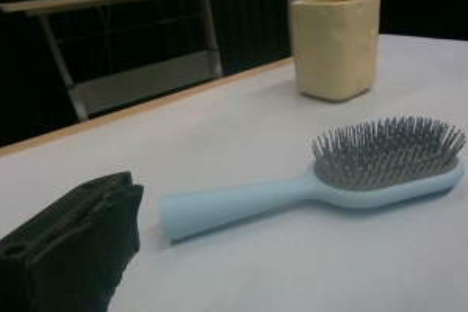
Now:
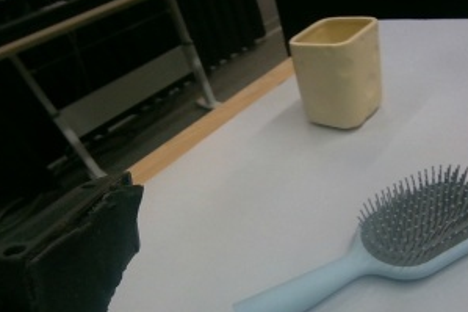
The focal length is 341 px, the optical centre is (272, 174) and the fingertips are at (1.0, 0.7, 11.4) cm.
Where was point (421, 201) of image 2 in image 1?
[386, 136]
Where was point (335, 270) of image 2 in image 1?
[277, 187]
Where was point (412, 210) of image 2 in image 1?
[374, 143]
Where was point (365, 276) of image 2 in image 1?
[308, 201]
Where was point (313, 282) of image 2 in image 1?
[249, 192]
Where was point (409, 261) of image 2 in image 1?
[356, 186]
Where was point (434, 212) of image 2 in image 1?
[397, 148]
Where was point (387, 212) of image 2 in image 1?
[345, 142]
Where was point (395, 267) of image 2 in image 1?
[339, 190]
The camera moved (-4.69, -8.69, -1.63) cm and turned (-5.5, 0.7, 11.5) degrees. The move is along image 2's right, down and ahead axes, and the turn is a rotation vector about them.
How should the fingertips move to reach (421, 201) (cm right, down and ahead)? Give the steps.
In image 1: (386, 136)
Lens distortion: small
Corrected for the turn = (386, 136) rotated by (5.5, -0.7, -11.5) degrees = (370, 81)
Parallax in y = 81 − 201 = -120 px
Pixels from centre = 81 − 174 = -93 px
Depth = (focal length × move down − pixels from centre × move ahead) / parallax = (341 × (-8.69) − (-93) × (-1.63)) / (-120) = (-2963.29 − 151.59) / (-120) = -3114.88 / (-120) = 26.0 cm
Right of the camera = (x − centre x) × depth / focal length = (421 − 272) × 26.0 / 341 = 11.4 cm
Down from the camera = (y − centre y) × depth / focal length = (201 − 174) × 26.0 / 341 = 2.1 cm
Offset = (right, down, depth) − fingertips = (11.4, 2.1, 26.0) − (1.0, 0.7, 11.4) = (10.4, 1.4, 14.6) cm
Between the fingers? no
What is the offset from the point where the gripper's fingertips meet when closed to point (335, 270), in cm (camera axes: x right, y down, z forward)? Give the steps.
In image 1: (277, 187)
Lens distortion: small
Corrected for the turn = (277, 187) rotated by (5.5, -0.7, -11.5) degrees = (272, 154)
Parallax in y = 154 − 270 = -116 px
Pixels from centre = 154 − 174 = -20 px
Depth = (focal length × move down − pixels from centre × move ahead) / parallax = (341 × (-8.69) − (-20) × (-1.63)) / (-116) = (-2963.29 − 32.6) / (-116) = -2995.89 / (-116) = 25.8 cm
Right of the camera = (x − centre x) × depth / focal length = (335 − 272) × 25.8 / 341 = 4.8 cm
Down from the camera = (y − centre y) × depth / focal length = (270 − 174) × 25.8 / 341 = 7.3 cm
Offset = (right, down, depth) − fingertips = (4.8, 7.3, 25.8) − (1.0, 0.7, 11.4) = (3.8, 6.6, 14.4) cm
Between the fingers? no
